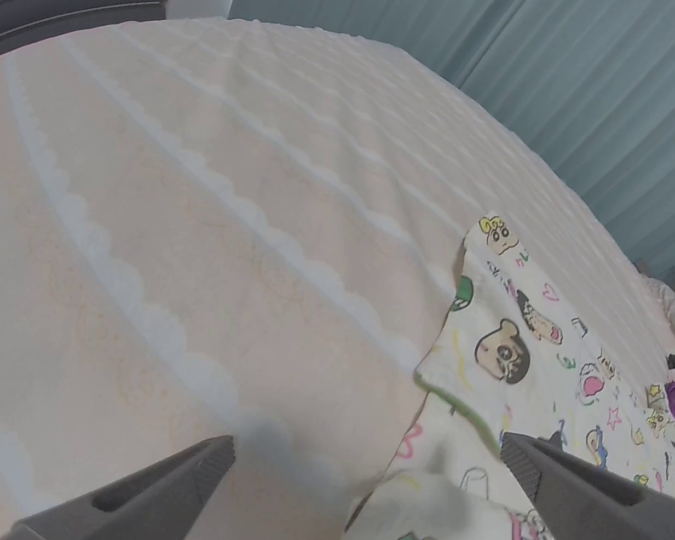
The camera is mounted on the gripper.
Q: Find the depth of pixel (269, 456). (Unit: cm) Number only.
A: 9.2
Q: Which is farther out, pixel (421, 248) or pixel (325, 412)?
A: pixel (421, 248)
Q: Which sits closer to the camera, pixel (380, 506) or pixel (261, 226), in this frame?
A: pixel (380, 506)
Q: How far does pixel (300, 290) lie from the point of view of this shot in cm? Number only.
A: 14.3
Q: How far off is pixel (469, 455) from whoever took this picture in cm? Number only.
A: 11.5
